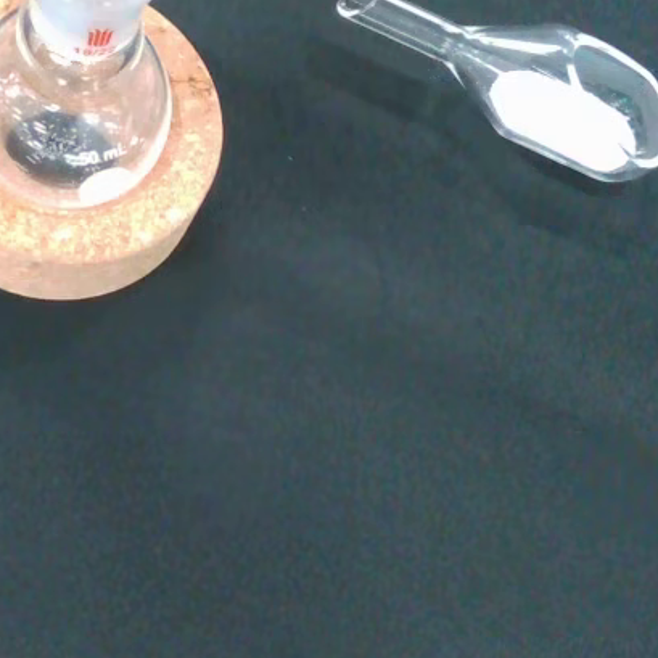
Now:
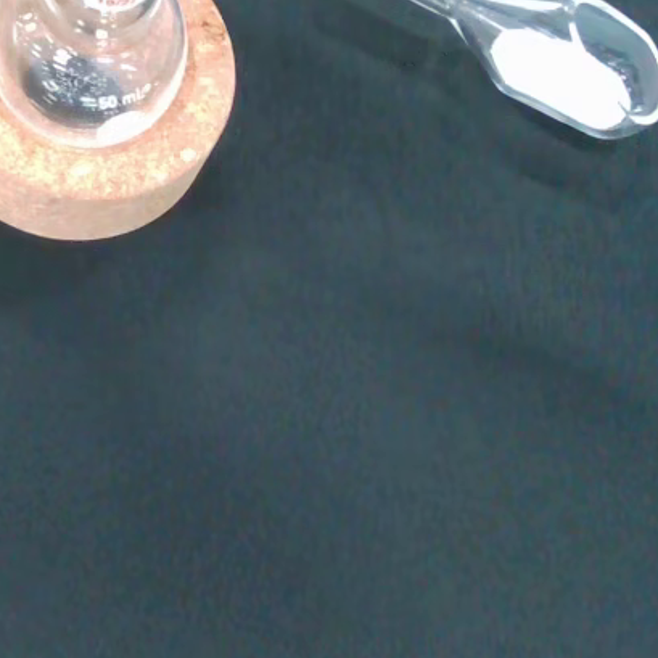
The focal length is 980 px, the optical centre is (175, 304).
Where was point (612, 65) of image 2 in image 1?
[615, 105]
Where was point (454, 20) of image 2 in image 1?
[450, 64]
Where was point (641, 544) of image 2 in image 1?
[650, 605]
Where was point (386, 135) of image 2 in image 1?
[382, 183]
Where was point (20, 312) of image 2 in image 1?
[5, 375]
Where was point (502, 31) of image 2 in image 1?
[500, 74]
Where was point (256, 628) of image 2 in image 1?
out of view
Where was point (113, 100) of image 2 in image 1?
[94, 156]
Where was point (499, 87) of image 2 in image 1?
[499, 131]
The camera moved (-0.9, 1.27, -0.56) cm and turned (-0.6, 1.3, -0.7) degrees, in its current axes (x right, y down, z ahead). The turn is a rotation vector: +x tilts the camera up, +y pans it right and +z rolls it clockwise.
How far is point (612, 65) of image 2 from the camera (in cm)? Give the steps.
In image 1: (615, 105)
Lens distortion: small
Without the rotation = (615, 105) rotated by (0.6, -1.3, 0.7) degrees = (592, 102)
Shift in y = 102 - 65 = 37 px
Pixels from centre = 102 - 304 = -202 px
Depth = (focal length · move down - pixels from centre · move ahead) / shift = (980 · 1.27 - (-202) · (-0.56)) / 37 = (1244.6 - 113.12) / 37 = 1131.48 / 37 = 30.6 cm
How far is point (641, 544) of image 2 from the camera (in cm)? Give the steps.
In image 1: (650, 605)
Lens distortion: small
Without the rotation = (650, 605) rotated by (0.6, -1.3, 0.7) degrees = (618, 596)
Shift in y = 596 - 544 = 52 px
Pixels from centre = 596 - 304 = 292 px
Depth = (focal length · move down - pixels from centre · move ahead) / shift = (980 · 1.27 - 292 · (-0.56)) / 52 = (1244.6 - (-163.52)) / 52 = 1408.12 / 52 = 27.1 cm
